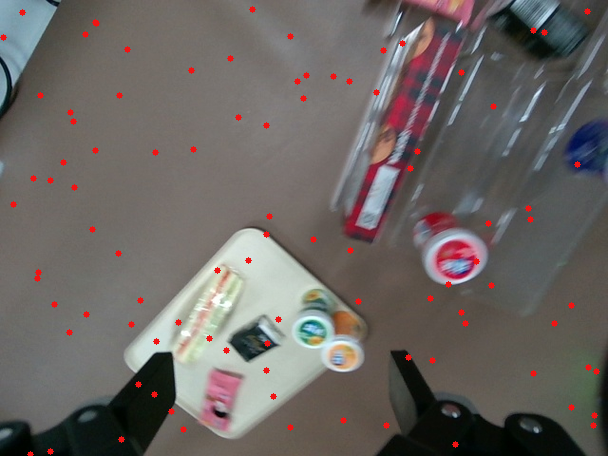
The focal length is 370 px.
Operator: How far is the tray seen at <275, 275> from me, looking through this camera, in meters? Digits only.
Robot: 0.580
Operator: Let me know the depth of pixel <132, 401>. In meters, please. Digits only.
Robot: 0.107
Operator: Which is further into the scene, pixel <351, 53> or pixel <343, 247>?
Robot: pixel <343, 247>
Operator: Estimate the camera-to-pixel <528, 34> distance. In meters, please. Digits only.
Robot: 0.328
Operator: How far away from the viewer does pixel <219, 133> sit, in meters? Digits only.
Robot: 0.519
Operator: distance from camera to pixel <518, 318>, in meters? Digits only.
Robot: 0.564
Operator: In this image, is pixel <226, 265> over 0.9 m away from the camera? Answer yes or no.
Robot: No
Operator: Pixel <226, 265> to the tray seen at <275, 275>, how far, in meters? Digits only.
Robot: 0.079
